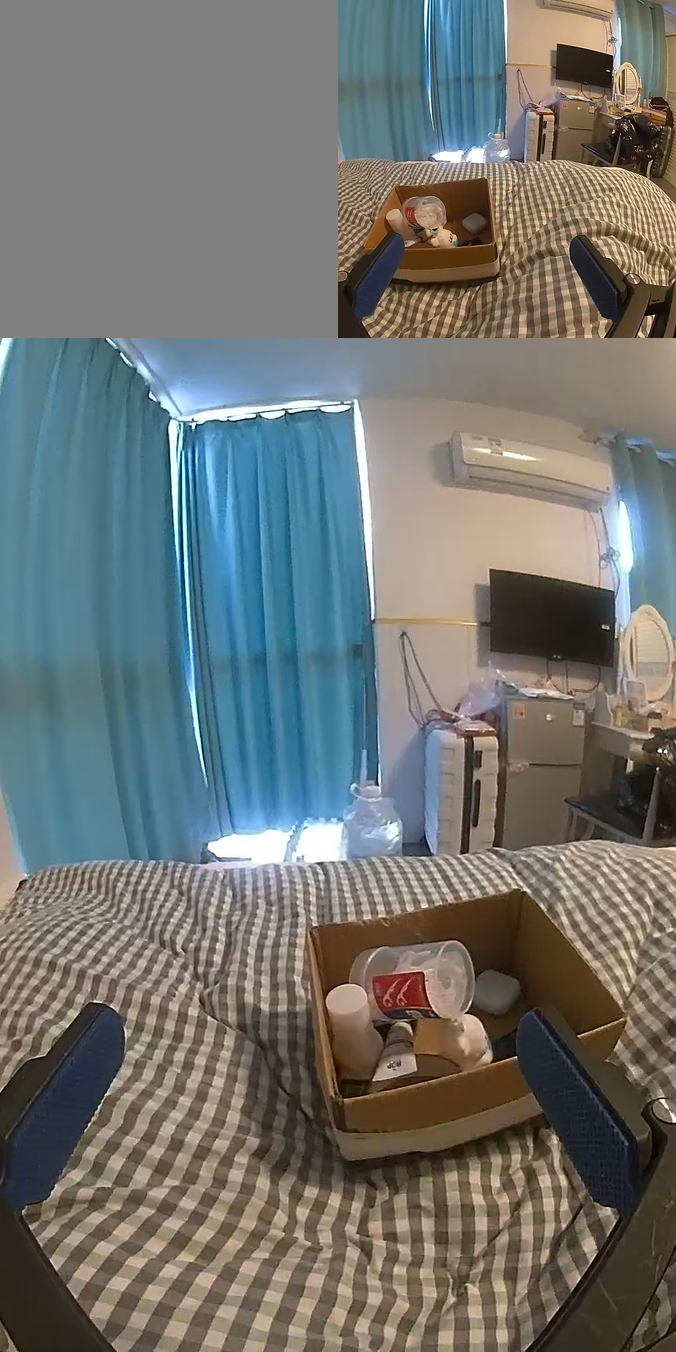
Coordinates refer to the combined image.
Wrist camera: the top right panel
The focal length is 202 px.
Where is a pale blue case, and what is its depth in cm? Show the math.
Position in the image: (475, 222)
Opposite edges: (467, 230), (482, 215)
Span in pixels = sqrt((482 - 467)**2 + (230 - 215)**2) = 21 px
Physical span ~ 4.8 cm
Distance = focal length * physical span / span in pixels = 202 * 4.8 / 21 = 46.2 cm
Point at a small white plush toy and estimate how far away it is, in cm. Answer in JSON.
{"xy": [444, 237], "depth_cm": 36.2}
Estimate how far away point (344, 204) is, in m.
0.437
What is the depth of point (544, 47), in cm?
191.4
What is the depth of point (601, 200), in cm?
36.9
